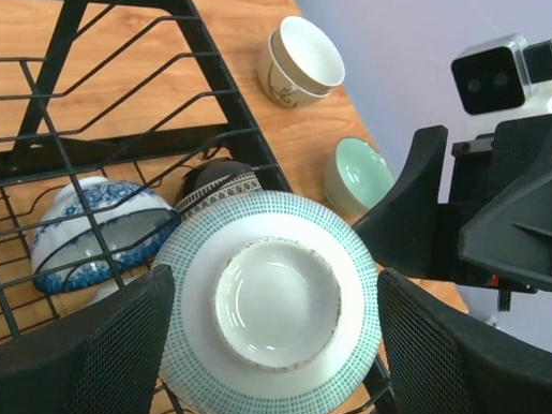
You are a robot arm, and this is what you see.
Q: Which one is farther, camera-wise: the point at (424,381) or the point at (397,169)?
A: point at (397,169)
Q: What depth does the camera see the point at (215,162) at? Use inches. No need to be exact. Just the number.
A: 17
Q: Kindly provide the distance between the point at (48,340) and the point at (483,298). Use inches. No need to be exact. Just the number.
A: 33
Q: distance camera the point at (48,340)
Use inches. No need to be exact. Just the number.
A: 3
